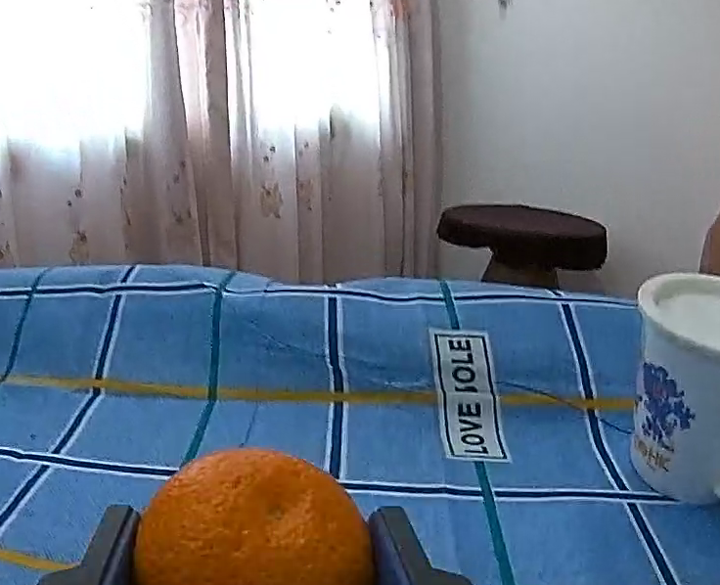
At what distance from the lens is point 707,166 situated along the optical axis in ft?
6.547

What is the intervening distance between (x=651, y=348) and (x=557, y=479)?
0.272 feet

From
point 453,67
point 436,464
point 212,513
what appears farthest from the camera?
point 453,67

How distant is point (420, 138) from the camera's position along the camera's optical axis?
93.02 inches

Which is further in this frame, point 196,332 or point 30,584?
point 196,332

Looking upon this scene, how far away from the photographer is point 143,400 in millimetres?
350

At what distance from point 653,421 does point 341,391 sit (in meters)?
0.181

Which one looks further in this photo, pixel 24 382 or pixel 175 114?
pixel 175 114

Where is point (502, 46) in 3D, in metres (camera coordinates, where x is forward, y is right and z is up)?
(2.316, 0.621, 1.024)

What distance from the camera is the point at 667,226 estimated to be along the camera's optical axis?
2128 mm

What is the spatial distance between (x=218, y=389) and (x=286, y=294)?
0.249 feet

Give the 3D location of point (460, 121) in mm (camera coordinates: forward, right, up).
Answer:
(2483, 443, 729)

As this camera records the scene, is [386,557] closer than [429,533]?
Yes

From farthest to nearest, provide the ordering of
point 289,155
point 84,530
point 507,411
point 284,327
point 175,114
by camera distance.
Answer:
point 289,155 > point 175,114 > point 284,327 > point 507,411 > point 84,530

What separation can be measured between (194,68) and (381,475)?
4.442ft

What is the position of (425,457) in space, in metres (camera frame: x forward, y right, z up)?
(0.308, 0.036, -0.086)

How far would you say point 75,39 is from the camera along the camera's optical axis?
1.162 metres

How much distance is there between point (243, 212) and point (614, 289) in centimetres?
149.9

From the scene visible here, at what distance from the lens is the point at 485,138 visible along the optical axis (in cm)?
245.0

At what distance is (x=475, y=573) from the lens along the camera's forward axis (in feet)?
0.730

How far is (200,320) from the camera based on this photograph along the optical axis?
0.382m

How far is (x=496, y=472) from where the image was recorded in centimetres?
29.7

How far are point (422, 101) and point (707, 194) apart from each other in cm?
118.3
